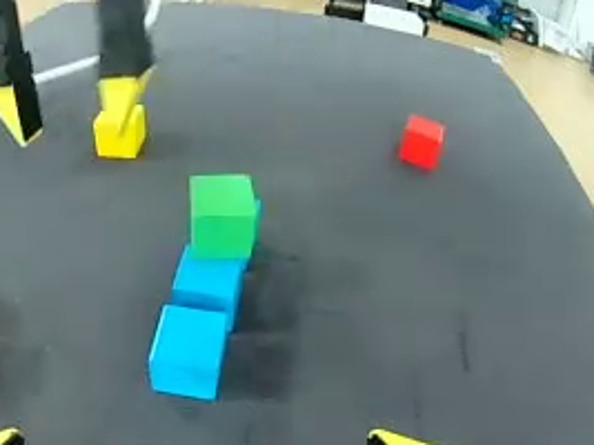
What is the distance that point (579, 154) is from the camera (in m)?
2.272

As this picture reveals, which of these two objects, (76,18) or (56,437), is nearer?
(56,437)

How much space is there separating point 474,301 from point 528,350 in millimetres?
47

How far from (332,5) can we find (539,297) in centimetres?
306.5

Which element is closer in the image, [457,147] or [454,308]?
[454,308]

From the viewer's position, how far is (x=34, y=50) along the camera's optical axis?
1.559 feet

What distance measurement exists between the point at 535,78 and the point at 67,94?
3.437 m

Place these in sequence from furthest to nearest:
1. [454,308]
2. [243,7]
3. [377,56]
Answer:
[243,7]
[377,56]
[454,308]

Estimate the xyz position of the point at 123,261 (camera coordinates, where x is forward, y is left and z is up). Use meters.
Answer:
(0.256, 0.099, -0.022)

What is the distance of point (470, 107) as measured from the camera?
1.616 ft

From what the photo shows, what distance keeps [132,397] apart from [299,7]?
11.374ft

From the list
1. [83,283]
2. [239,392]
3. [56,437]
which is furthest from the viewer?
[83,283]

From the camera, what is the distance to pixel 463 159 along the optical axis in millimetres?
403

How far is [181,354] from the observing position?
7.33 inches

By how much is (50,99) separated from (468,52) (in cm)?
57.1

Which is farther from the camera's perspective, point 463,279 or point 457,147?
point 457,147

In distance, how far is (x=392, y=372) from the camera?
0.758ft

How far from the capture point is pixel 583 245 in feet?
1.134

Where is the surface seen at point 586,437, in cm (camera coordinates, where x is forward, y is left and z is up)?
(21.5, -17.5, -11.5)

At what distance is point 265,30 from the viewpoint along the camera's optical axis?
1.875 ft

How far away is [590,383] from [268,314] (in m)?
0.211

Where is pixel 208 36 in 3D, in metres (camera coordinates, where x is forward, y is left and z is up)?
(0.533, 0.100, 0.228)

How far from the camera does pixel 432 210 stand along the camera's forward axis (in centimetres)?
33.8
